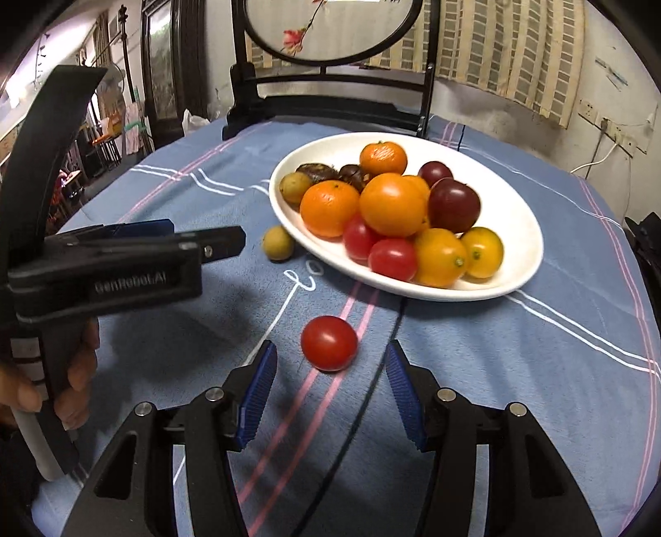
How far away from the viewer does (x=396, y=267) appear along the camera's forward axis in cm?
13.8

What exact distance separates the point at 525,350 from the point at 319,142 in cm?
28.5

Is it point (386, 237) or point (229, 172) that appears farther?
point (229, 172)

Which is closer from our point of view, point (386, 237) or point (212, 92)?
point (386, 237)

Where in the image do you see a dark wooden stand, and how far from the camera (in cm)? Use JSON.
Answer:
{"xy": [331, 99], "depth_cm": 34.5}

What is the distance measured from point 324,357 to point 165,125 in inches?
73.64

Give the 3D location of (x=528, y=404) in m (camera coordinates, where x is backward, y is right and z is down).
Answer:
(-0.113, 0.127, 0.079)

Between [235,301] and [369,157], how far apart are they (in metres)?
0.155

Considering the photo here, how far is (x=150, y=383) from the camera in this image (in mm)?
125

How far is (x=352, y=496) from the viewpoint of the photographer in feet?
0.302

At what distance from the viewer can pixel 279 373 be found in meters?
0.137

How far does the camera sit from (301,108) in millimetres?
372

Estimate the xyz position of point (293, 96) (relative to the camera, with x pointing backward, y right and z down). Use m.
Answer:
(-0.362, -0.068, -0.327)

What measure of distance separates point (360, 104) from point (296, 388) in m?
0.403

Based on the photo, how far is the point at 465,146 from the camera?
36.4 centimetres

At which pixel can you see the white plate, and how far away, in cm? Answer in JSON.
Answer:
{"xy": [517, 231], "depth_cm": 19.2}

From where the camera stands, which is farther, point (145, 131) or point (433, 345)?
point (145, 131)

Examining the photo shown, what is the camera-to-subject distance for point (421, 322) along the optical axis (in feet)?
0.510

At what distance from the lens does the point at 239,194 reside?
0.784ft
